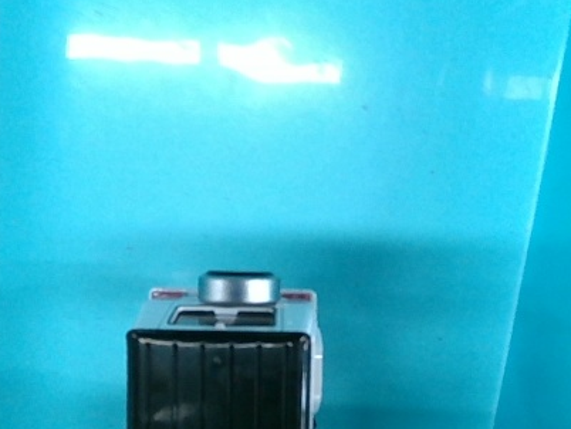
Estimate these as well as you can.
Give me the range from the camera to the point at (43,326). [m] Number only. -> 0.219
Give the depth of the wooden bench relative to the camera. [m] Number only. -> no wooden bench in view
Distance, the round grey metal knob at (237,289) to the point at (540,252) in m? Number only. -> 0.136
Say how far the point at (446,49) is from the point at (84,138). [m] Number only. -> 0.142
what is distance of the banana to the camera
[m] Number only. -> not in view
